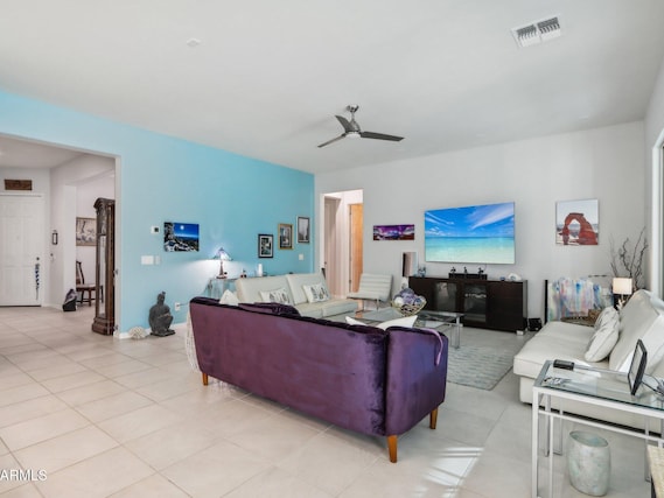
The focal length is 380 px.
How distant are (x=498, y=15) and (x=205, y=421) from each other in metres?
3.70

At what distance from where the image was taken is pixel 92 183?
28.1 feet

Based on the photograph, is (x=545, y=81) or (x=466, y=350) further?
(x=466, y=350)

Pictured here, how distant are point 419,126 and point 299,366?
3924 millimetres

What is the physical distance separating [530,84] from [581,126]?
6.24 ft

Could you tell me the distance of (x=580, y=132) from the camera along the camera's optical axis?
5.39 metres

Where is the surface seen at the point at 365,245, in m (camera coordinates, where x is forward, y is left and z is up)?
(7.75, -0.70, 0.07)

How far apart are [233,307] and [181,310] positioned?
333cm

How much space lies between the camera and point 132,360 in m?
4.25

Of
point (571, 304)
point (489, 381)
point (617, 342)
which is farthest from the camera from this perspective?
point (571, 304)

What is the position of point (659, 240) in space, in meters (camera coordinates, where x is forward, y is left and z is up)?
(3.93, -3.46, 0.09)

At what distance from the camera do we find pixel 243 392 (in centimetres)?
334

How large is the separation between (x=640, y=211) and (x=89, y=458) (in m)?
6.47

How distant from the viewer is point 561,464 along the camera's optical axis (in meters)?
2.22

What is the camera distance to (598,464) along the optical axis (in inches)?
75.1

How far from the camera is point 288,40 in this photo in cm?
313

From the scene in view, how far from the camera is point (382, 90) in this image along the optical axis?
13.3ft

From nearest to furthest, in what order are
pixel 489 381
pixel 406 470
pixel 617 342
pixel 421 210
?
pixel 406 470 < pixel 617 342 < pixel 489 381 < pixel 421 210

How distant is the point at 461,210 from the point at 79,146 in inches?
223

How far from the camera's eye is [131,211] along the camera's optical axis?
534 cm

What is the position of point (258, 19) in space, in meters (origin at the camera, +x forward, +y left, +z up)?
(2.85, 0.56, 1.74)

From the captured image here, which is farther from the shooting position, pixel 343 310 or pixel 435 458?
pixel 343 310

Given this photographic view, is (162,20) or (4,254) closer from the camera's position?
(162,20)
